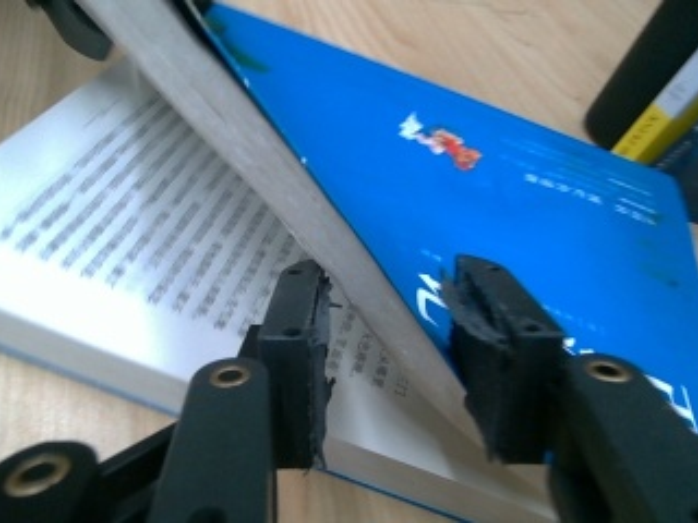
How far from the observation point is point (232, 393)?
0.210ft

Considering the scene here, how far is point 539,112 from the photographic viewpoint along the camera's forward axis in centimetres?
28.4

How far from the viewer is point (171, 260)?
143mm

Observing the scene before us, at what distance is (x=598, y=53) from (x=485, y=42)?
10.3 centimetres

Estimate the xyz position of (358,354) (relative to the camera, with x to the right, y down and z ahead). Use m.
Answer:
(0.003, 0.025, 0.126)

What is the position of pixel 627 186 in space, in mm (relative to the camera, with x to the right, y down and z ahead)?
(124, -34, 210)

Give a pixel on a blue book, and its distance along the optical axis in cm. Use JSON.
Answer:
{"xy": [544, 197], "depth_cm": 18.9}

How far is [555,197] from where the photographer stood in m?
0.191

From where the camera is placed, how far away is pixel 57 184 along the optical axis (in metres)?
0.146

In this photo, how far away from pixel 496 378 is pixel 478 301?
18 mm

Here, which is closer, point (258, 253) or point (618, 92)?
point (258, 253)

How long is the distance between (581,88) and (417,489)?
0.293m

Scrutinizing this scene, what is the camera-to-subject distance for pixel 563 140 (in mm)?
219

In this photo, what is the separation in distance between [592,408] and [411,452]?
0.241 ft

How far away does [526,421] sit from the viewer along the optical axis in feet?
0.249

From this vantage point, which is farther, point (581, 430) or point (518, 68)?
point (518, 68)

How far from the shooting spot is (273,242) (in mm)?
156

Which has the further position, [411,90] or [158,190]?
[411,90]
